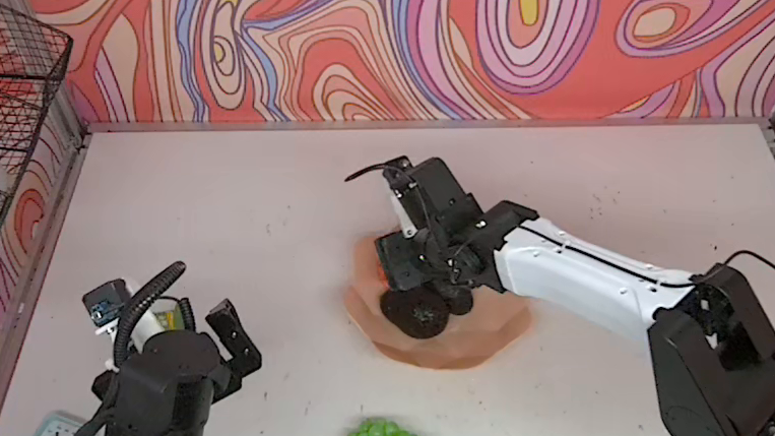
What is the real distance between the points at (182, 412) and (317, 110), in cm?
77.5
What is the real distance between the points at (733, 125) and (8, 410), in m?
1.184
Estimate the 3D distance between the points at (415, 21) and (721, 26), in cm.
47.5
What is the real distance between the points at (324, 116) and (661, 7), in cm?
56.4
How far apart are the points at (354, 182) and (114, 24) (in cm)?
56.7
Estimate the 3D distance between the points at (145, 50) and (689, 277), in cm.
89.7
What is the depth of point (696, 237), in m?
1.123
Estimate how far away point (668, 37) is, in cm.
116.0
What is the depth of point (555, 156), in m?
1.216
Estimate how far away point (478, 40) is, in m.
1.165
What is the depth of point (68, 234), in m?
1.105
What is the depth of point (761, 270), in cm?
107.1
